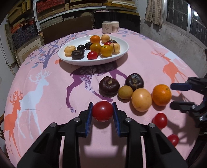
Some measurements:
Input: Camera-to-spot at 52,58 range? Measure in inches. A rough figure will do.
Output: 11 inches
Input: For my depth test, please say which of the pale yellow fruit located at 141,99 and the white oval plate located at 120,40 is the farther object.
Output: the white oval plate
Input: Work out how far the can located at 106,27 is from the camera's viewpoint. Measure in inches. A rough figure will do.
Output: 17 inches
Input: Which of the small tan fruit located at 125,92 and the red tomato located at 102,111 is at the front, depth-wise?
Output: the red tomato
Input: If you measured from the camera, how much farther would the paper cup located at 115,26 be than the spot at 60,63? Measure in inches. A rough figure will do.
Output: 8 inches
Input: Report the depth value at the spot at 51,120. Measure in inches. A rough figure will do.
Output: 5 inches
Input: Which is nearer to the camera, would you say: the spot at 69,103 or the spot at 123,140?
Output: the spot at 123,140
